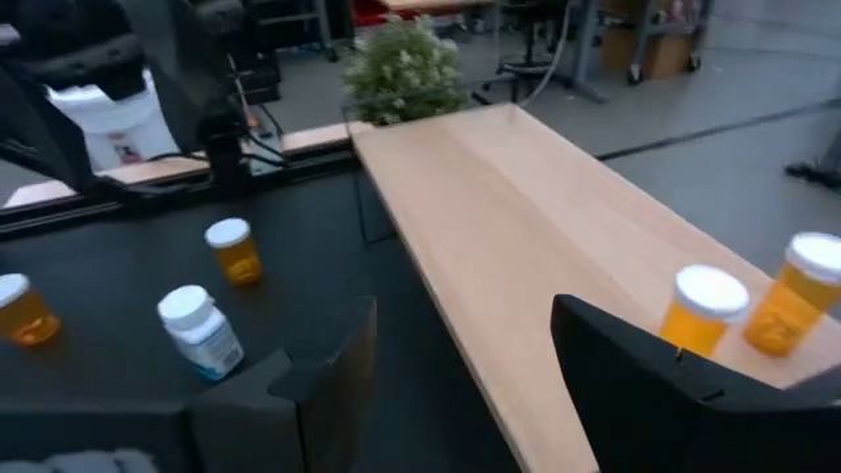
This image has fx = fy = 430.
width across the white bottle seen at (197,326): 0.047 meters
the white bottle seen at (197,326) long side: 0.087 meters
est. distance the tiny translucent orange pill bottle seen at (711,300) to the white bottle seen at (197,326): 0.369 meters
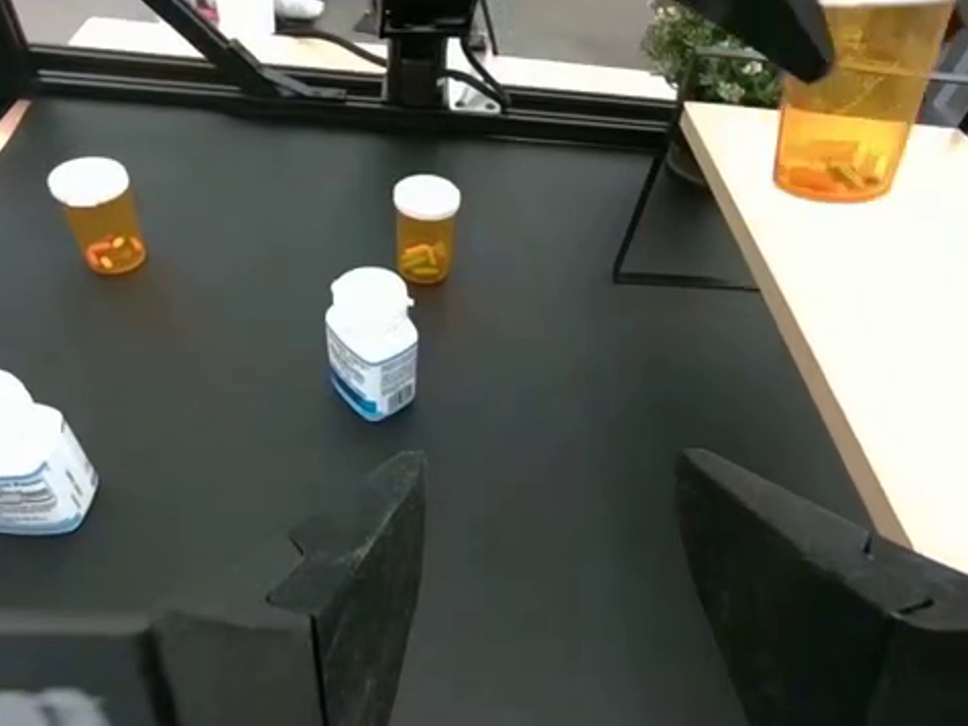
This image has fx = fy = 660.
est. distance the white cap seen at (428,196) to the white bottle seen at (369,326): 0.138 meters
